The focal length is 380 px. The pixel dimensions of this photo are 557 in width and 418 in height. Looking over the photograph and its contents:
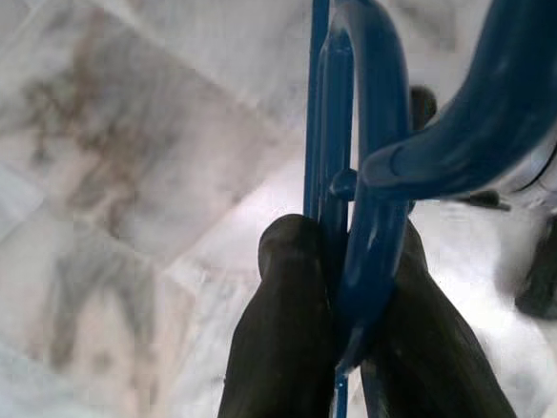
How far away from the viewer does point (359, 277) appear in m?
0.06

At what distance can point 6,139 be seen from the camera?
25.48 inches

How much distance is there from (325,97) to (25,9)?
71.9 centimetres

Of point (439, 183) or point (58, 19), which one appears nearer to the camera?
point (439, 183)

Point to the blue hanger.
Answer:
(362, 158)

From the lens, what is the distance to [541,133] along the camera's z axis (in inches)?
2.00

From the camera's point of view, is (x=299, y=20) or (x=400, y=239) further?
(x=299, y=20)

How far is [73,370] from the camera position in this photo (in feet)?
2.31

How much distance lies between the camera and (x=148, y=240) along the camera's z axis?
0.65m

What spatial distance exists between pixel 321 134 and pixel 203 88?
53.9 centimetres

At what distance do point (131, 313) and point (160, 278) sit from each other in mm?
88

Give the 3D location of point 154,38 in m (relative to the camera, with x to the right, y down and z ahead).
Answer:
(-0.190, -0.262, 0.591)

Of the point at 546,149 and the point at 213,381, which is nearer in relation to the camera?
the point at 546,149

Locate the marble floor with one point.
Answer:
[105, 169]

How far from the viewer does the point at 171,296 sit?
2.171 feet

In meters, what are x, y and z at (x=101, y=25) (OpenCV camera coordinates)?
(-0.276, -0.287, 0.598)

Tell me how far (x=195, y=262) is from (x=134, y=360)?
8.67 inches

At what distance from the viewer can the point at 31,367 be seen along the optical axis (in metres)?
0.71

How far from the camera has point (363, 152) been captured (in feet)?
0.21
